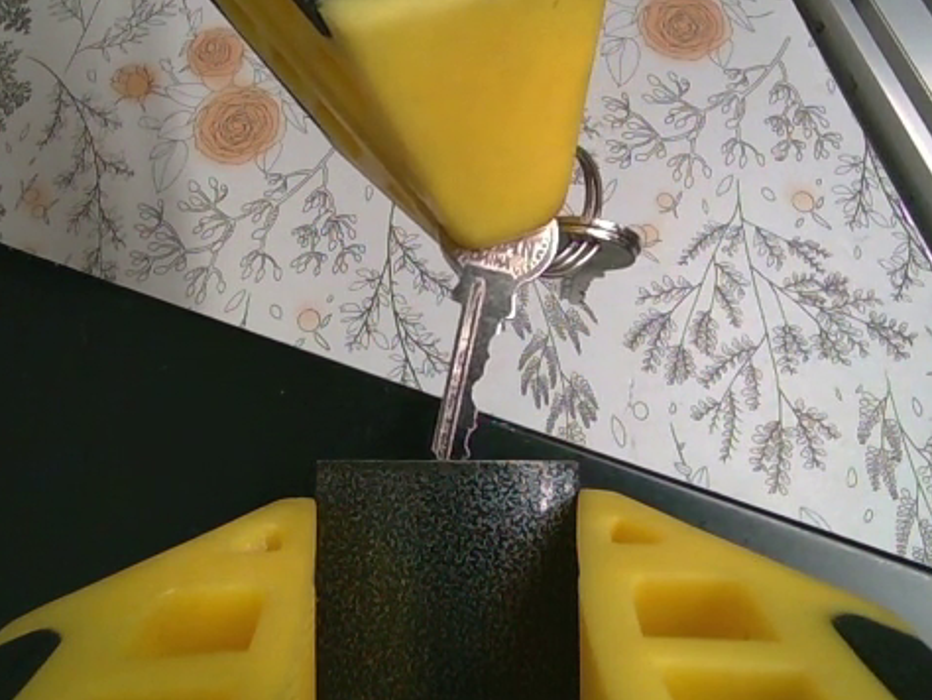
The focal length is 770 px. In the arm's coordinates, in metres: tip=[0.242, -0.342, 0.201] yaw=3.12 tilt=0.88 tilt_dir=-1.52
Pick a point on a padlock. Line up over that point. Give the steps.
Padlock: pixel (447, 573)
Where the gripper would land: (444, 537)
Offset right in the image ~ 0.001 m
Offset up in the image ~ -0.004 m
Image right, in the arm's axes = (cos(yaw), sin(yaw)) = (cos(3.12), sin(3.12)) = (-1.000, 0.022)
Image up, in the arm's axes = (-sin(yaw), cos(yaw)) = (-0.022, -1.000)
Move = offset right * image right + offset up * image up = 0.001 * (-1.000, 0.022) + (-0.004) * (-0.022, -1.000) = (-0.001, 0.004) m
Target = tip + move = (0.242, -0.342) + (-0.001, 0.004) = (0.241, -0.338) m
Distance to move = sqrt((-0.001)**2 + 0.004**2) = 0.004 m
Lined up already (within 0.02 m)? 0.004 < 0.02, so yes
